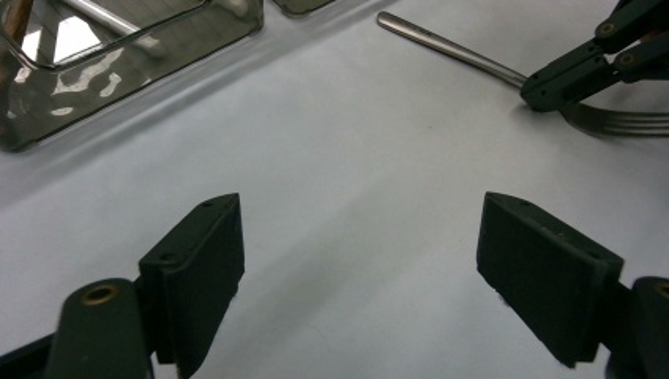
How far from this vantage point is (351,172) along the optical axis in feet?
0.569

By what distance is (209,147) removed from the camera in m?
0.169

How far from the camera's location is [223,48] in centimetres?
19.7

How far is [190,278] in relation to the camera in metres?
0.064

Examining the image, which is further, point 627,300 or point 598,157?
point 598,157

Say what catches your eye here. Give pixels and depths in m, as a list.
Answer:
- fork [513, 75]: 0.220 m

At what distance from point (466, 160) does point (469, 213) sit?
0.032 metres

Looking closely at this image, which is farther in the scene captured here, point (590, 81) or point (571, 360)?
point (590, 81)

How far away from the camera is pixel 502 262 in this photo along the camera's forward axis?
88mm

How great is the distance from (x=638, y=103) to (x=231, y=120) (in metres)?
0.260

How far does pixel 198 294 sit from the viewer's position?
0.221 feet

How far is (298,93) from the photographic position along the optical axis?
191mm

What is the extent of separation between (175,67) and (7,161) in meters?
0.087

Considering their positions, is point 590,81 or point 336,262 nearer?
point 336,262

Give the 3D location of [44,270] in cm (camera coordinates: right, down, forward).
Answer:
(-11.5, 3.2, 13.5)

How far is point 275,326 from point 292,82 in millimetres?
129

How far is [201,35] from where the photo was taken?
0.179 meters

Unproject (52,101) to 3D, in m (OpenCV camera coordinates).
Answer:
(-0.122, -0.038, 0.147)
